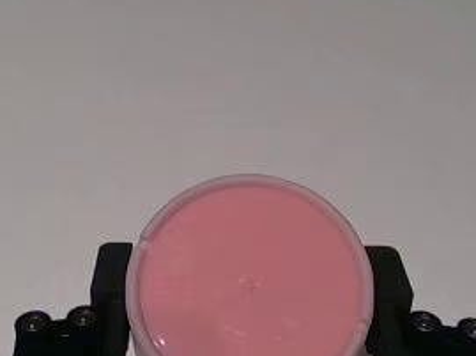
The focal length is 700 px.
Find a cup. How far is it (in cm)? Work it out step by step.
Position in the image: (248, 305)
Endpoints: (126, 296), (374, 294)
Apparent span = √((374 - 126)² + (296 - 294)²) = 248 px
Physical span ≈ 5.5 cm
Distance = focal length · physical span / apparent span = 700 · 5.5 / 248 = 15.5 cm
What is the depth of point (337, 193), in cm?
26.3
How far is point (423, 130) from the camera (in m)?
0.270
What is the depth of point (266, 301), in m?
0.154
